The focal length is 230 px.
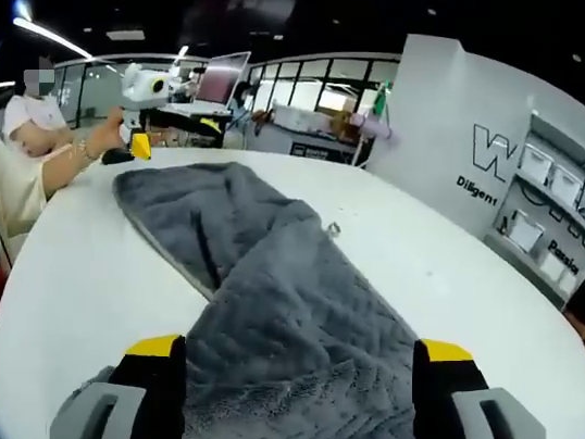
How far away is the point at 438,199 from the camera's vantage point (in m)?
2.201

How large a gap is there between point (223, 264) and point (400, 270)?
0.261 m

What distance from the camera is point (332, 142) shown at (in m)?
2.539

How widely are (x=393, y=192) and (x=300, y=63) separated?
5.331 metres

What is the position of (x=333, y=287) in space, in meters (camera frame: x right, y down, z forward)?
(0.044, 0.073, 0.239)

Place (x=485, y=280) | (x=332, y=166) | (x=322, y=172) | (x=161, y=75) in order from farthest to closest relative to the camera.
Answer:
(x=332, y=166) > (x=322, y=172) > (x=485, y=280) > (x=161, y=75)

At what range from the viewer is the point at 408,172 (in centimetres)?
241.8

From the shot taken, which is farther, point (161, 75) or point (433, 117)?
point (433, 117)

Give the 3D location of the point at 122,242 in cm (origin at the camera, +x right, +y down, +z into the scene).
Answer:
(-20.0, 2.3, 21.5)

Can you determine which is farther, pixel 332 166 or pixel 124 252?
pixel 332 166

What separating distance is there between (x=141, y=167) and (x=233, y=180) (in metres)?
0.234

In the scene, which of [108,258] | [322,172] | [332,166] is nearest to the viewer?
[108,258]

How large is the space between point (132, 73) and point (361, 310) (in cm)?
46.0

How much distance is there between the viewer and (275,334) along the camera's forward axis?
0.455ft

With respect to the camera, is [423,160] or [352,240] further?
[423,160]

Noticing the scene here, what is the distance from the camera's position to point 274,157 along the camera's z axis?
81.8 centimetres

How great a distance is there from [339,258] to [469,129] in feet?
8.505

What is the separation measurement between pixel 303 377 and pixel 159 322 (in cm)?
12.1

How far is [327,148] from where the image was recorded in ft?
8.352

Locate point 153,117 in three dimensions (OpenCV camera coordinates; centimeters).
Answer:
(-23.7, -18.0, 31.7)

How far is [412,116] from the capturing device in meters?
2.249

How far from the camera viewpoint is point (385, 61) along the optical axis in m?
3.020

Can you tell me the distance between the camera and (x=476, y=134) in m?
1.746
